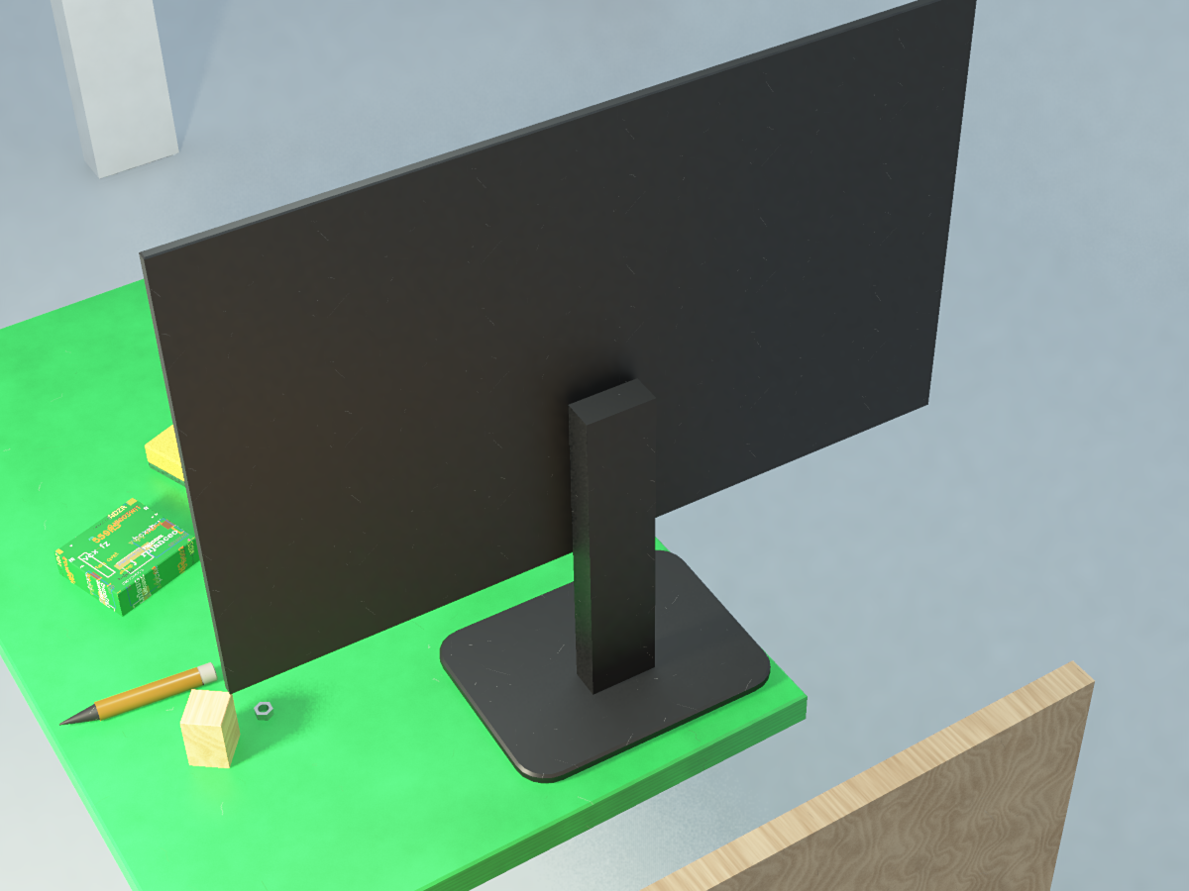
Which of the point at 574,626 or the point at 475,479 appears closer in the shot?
the point at 475,479

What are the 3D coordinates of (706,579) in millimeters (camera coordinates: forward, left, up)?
(2524, -139, -166)

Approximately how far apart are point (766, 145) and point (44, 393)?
806 mm

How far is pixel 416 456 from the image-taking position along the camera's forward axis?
1.350 metres

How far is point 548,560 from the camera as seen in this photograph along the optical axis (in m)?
1.479

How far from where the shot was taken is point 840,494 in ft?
8.651

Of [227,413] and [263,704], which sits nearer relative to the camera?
[227,413]

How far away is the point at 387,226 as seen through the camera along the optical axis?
1226 millimetres

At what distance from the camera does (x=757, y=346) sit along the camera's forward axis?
146.2 centimetres

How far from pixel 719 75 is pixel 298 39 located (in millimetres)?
2360

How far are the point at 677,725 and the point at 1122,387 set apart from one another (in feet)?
4.734

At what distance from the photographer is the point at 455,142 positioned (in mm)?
3278

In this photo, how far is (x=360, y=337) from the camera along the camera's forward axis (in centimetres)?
126.5

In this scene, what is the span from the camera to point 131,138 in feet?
10.489

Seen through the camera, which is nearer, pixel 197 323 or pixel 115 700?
pixel 197 323

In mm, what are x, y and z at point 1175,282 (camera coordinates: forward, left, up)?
(2967, -842, 236)

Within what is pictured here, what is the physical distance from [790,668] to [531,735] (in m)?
0.928
